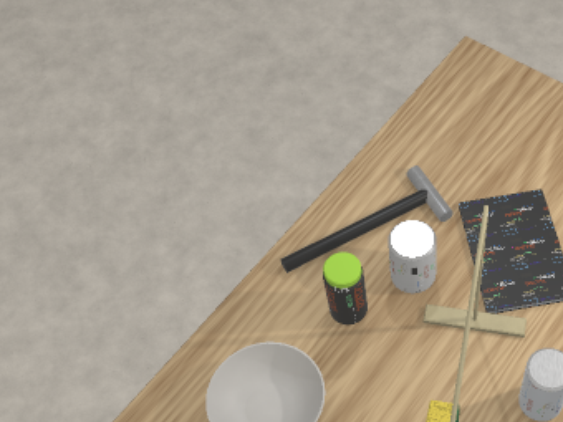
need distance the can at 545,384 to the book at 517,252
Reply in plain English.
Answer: It comes to 0.30 meters.
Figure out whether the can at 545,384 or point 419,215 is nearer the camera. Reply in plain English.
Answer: The can at 545,384, I think.
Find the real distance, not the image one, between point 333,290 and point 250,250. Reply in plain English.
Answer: About 1.02 meters, straight-line.
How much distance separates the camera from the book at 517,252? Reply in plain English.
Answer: I'd say 1.40 meters.
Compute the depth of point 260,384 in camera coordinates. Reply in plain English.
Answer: Depth: 1.35 meters.
